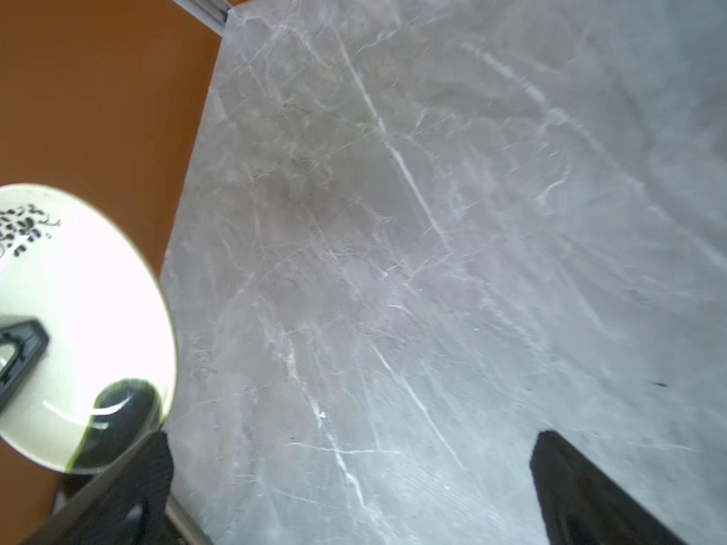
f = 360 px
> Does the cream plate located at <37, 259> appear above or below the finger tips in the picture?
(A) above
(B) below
(A) above
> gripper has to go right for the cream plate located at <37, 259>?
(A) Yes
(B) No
(B) No
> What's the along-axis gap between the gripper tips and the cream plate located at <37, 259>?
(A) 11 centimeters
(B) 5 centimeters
(A) 11 centimeters
